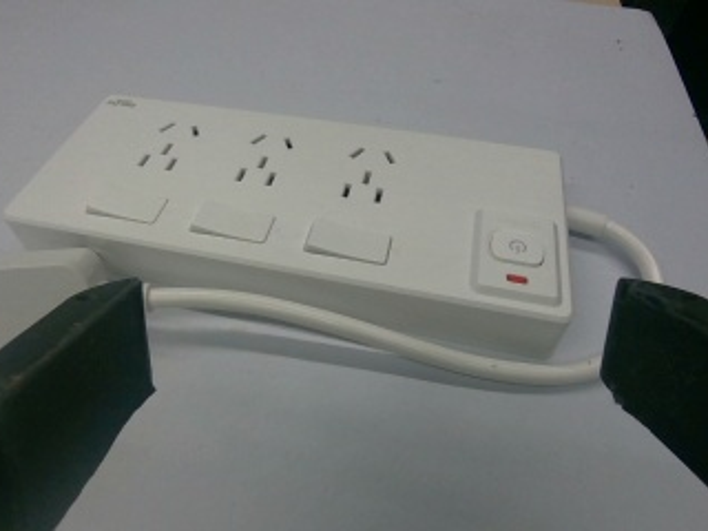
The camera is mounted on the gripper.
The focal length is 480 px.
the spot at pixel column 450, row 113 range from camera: 0.262 metres
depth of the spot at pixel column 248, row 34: 0.314 metres
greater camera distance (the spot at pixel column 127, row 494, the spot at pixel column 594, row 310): The spot at pixel column 594, row 310
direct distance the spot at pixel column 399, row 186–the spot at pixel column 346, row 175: 0.022 metres
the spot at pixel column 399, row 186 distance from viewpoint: 0.191 metres
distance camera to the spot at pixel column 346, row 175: 0.194 metres
